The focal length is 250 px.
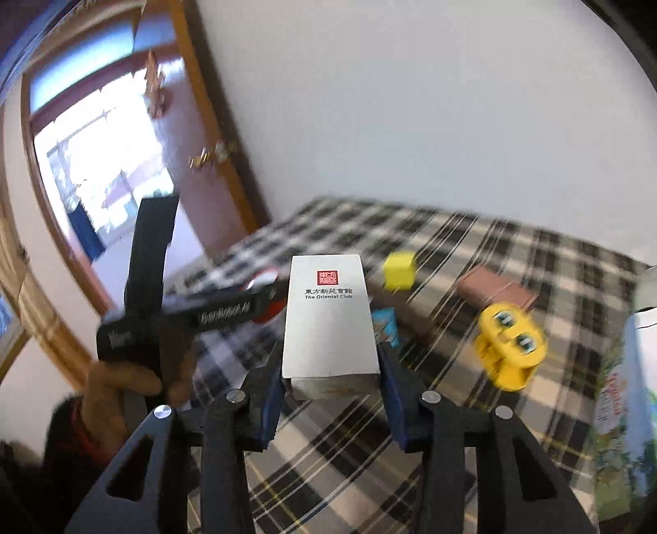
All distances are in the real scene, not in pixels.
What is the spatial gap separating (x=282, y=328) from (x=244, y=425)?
176 mm

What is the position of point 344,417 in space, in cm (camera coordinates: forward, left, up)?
(15.4, -0.9, -9.1)

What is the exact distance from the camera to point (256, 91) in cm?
52.6

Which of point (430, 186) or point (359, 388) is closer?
point (359, 388)

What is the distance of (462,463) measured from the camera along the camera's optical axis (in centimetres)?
4.5

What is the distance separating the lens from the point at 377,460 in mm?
123

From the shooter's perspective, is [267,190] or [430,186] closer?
[430,186]

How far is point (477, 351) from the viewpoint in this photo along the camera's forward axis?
161mm

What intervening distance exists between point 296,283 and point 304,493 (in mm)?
130

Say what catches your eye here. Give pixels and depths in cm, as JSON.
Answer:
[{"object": "yellow face block", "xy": [511, 347], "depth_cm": 12.1}]

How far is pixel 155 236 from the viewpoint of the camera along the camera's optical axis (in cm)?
14.2

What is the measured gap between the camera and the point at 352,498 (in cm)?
10.6

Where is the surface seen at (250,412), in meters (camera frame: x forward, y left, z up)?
(0.071, 0.026, -0.042)

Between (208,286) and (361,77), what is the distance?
0.438 meters

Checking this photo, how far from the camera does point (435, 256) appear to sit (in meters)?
0.270

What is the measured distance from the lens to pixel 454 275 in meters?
0.236

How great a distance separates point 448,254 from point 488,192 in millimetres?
153

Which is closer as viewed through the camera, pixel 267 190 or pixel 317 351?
pixel 317 351
